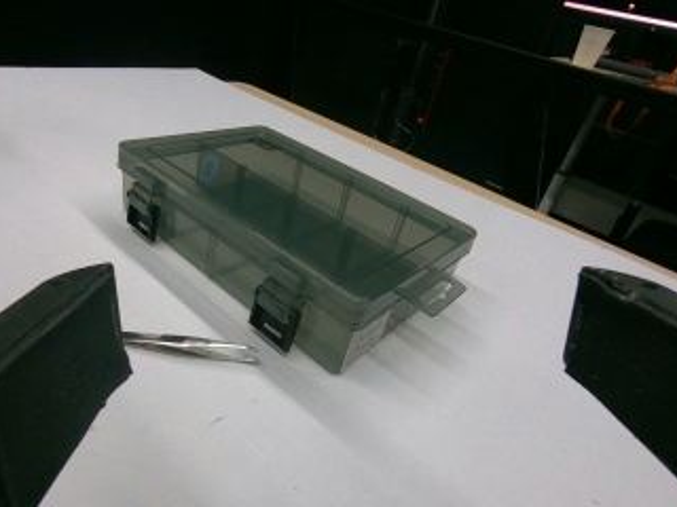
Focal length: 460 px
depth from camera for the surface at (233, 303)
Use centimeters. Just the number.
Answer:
25.1
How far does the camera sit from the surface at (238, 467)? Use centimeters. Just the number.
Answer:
17.2
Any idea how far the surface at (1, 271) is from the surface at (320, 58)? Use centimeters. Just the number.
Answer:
195.2
